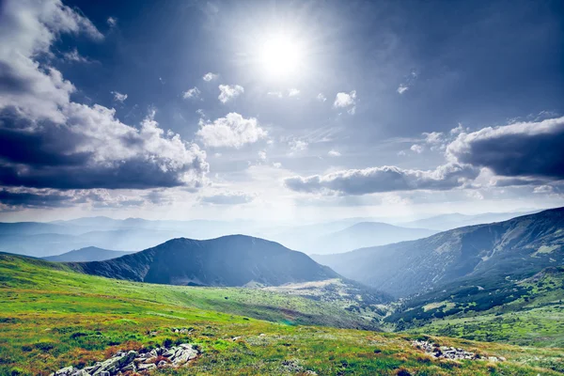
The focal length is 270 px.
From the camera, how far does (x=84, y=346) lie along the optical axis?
32.0 metres

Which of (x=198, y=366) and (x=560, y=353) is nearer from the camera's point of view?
(x=198, y=366)

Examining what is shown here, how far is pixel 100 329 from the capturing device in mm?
39312

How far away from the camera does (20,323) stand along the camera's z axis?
131 feet

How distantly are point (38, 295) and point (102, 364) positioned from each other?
74948 millimetres

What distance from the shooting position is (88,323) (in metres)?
42.2

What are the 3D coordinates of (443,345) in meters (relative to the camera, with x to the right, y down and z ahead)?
(23.95, 23.39, 40.28)

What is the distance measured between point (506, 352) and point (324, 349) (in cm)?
2453

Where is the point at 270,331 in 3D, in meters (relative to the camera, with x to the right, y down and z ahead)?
(-2.24, 27.34, 51.72)

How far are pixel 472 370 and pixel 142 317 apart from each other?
61.2 meters

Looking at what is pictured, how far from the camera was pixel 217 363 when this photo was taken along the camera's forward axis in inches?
1195

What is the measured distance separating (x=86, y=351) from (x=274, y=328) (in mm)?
34396

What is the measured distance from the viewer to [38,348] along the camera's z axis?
1198 inches

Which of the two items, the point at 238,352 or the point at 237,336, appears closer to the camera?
the point at 238,352

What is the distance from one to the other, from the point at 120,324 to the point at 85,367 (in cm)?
1746

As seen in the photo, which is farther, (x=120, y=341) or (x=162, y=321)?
(x=162, y=321)

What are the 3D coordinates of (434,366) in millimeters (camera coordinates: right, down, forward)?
(16347, 19063, 29016)

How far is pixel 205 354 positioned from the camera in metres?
32.7

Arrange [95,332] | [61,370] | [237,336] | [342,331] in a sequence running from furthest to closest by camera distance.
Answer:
[342,331] → [237,336] → [95,332] → [61,370]

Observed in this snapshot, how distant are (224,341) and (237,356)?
670cm

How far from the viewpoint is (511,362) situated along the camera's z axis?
30.5 metres

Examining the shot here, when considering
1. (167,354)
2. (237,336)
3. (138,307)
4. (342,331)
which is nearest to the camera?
(167,354)

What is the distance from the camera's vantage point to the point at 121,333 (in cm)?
3806
